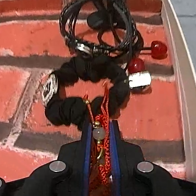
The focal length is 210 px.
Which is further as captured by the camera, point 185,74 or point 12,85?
point 12,85

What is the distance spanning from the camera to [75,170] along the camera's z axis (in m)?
0.08

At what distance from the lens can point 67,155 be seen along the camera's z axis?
89mm

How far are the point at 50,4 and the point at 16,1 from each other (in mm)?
49

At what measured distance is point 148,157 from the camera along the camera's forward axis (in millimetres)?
126

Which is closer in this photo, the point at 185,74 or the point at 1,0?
the point at 185,74

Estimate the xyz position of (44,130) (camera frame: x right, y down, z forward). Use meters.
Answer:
(-0.037, 0.023, 0.141)

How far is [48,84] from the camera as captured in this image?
148mm

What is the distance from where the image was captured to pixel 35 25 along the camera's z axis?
223mm

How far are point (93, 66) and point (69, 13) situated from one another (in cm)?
6.1

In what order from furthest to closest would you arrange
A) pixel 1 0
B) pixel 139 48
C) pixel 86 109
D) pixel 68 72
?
pixel 1 0, pixel 139 48, pixel 68 72, pixel 86 109

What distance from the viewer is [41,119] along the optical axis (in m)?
0.15

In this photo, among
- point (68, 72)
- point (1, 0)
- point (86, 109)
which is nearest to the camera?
point (86, 109)

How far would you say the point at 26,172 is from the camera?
0.401 feet

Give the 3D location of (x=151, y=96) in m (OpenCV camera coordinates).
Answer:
(0.041, -0.001, 0.155)

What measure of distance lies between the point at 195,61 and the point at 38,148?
15.8 cm

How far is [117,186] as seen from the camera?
0.243 feet

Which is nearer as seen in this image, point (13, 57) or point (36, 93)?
point (36, 93)

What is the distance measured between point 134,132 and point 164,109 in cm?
3.0

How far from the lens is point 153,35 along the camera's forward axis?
0.664ft

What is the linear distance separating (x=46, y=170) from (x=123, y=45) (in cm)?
12.1

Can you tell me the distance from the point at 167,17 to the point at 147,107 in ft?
0.35

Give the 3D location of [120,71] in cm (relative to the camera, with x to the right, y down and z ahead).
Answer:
(1.7, -2.0, 15.2)
